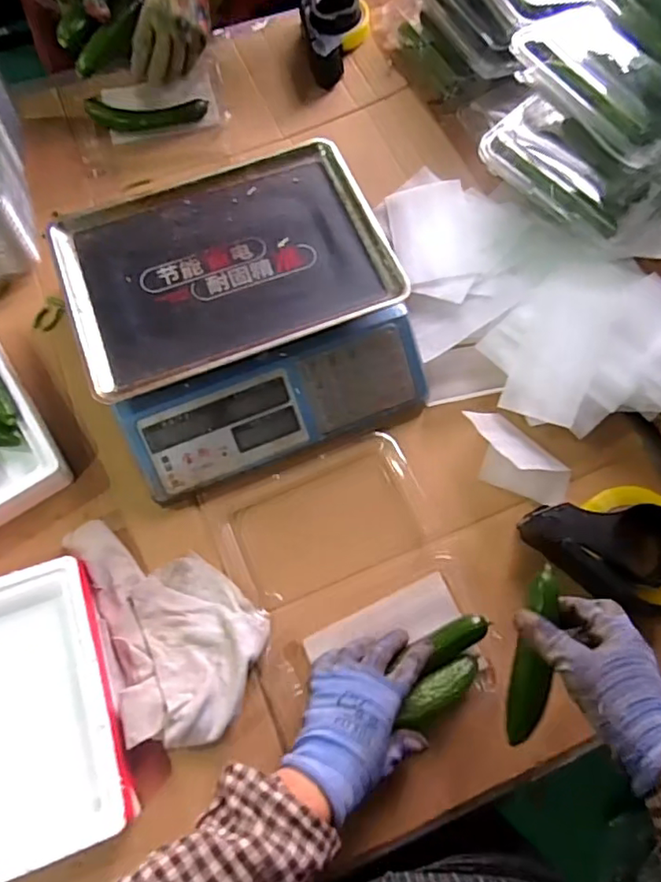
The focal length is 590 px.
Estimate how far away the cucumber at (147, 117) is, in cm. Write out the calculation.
Opposite edges: (85, 110), (207, 113)
Physical span ≈ 17.2 cm
Apparent span = √((207 - 85)² + (113 - 110)²) = 122 px
Distance from the camera = focal length × physical span / apparent span = 590 × 17.2 / 122 = 83.2 cm
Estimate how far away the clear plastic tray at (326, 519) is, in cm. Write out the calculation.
Opposite edges: (225, 563), (417, 486)
Physical span ≈ 21.9 cm
Apparent span = √((417 - 225)² + (563 - 486)²) = 207 px
Distance from the camera = focal length × physical span / apparent span = 590 × 21.9 / 207 = 62.4 cm
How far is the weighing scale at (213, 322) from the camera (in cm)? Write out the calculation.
Opposite edges: (86, 372), (405, 274)
Physical span ≈ 36.9 cm
Apparent span = √((405 - 86)² + (372 - 274)²) = 334 px
Distance from the camera = focal length × physical span / apparent span = 590 × 36.9 / 334 = 65.2 cm
